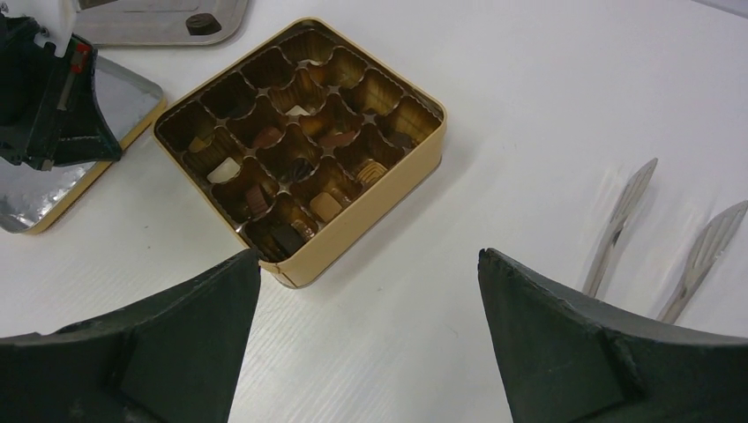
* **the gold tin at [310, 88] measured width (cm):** 17.8
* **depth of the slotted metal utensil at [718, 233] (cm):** 29.3
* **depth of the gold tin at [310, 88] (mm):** 338
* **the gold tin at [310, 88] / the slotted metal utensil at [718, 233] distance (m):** 0.350
